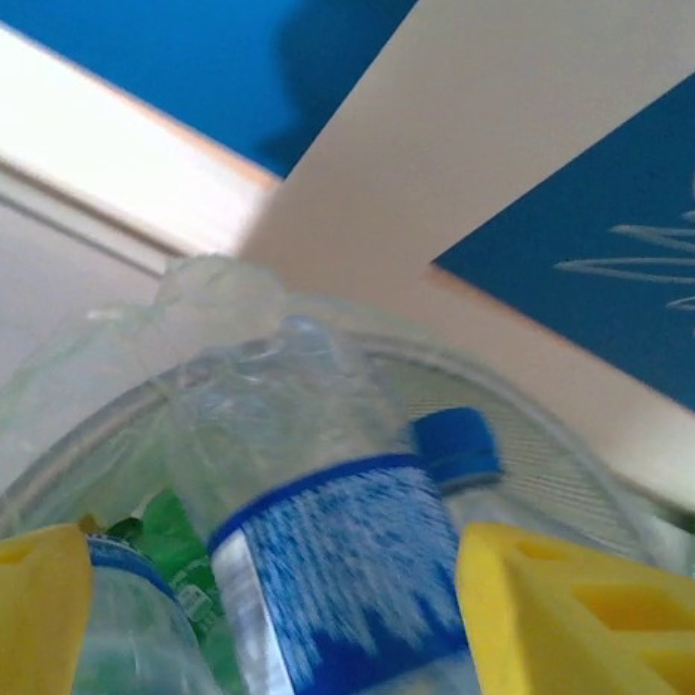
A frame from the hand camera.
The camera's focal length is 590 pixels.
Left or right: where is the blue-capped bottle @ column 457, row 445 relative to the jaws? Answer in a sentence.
It's right for the blue-capped bottle @ column 457, row 445.
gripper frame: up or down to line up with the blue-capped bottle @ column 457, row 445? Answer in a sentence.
Go down.
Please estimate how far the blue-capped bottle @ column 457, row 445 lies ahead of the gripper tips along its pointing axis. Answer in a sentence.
The blue-capped bottle @ column 457, row 445 is 3.1 inches ahead.
